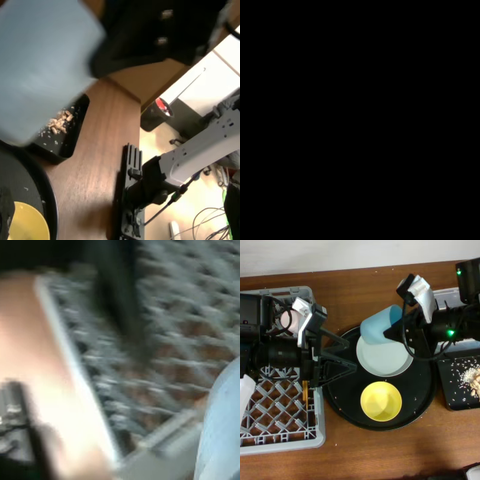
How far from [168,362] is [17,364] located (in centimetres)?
32.2

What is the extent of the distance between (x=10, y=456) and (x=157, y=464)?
0.268m

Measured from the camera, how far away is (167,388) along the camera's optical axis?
1.783 ft

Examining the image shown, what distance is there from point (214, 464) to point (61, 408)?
58.8 centimetres

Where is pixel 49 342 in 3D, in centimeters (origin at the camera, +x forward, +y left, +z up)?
(74.6, 12.2, 3.1)

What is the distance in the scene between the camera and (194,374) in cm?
53.1

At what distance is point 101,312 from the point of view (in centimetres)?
21.0

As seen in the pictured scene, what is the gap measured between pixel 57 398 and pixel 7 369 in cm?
15.1

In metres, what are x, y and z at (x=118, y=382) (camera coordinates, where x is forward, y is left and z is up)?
(0.590, -0.001, -0.034)

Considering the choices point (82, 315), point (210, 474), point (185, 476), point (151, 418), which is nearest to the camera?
point (210, 474)

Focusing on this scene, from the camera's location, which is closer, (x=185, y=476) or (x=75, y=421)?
(x=185, y=476)

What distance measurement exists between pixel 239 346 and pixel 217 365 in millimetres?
40

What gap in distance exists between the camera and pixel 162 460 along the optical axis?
439 millimetres

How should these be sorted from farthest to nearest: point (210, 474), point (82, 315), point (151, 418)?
point (82, 315), point (151, 418), point (210, 474)

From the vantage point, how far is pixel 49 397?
0.678 metres

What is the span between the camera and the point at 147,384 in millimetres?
563

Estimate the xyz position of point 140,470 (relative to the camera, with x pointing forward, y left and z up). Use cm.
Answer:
(43.9, -2.4, -12.4)

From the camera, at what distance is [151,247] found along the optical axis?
2.246ft

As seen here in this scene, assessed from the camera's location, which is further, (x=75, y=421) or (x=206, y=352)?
(x=75, y=421)

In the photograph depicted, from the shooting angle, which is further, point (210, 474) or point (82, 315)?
point (82, 315)

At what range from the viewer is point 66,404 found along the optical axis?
2.130ft

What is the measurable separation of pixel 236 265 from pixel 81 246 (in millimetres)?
439

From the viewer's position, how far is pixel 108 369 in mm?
609
